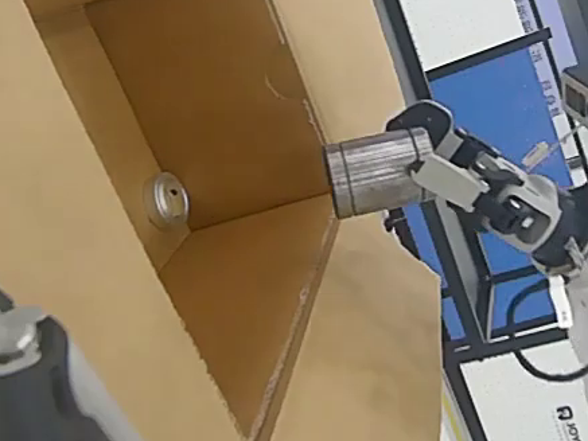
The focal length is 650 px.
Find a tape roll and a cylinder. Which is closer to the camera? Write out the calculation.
Tape roll: pixel (166, 202), depth: about 55.0 cm
Cylinder: pixel (362, 171), depth: about 41.5 cm
Depths: 41.5 < 55.0
Answer: cylinder
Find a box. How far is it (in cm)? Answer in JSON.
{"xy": [109, 108], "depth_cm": 52.6}
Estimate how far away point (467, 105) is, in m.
3.30
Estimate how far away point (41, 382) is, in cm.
7.7
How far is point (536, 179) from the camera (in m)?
0.45
